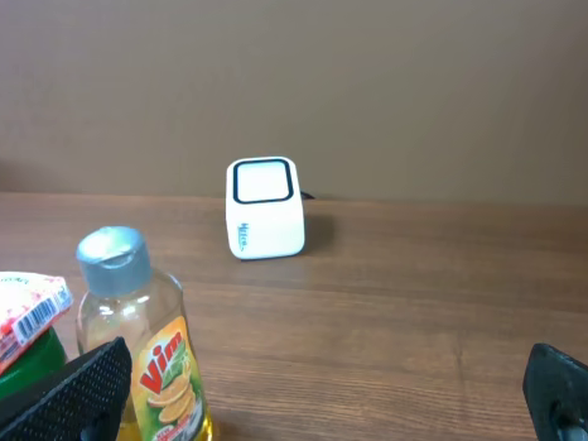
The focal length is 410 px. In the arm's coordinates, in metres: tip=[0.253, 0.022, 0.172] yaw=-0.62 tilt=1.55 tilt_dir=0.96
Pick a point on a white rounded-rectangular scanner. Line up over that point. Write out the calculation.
White rounded-rectangular scanner: at (263, 192)
Where the gripper would land: below the picture
Error right in the picture ≈ -0.085 m
Error up in the picture ≈ 0.389 m
Picture right, in the arm's axes = (cos(yaw), sin(yaw)) = (cos(-0.62), sin(-0.62)) = (0.814, -0.581)
Picture up, in the arm's axes = (-sin(yaw), cos(yaw)) = (0.581, 0.814)
Move = error right · picture right + error up · picture up = -0.085 · (0.814, -0.581) + 0.389 · (0.581, 0.814) = (0.157, 0.366) m
Goal = tip + move = (0.253, 0.022) + (0.157, 0.366) = (0.410, 0.388) m
Length of the move = √(0.157² + 0.366²) = 0.398 m
Already lined up (within 0.02 m)? 0.398 ≥ 0.02, so no
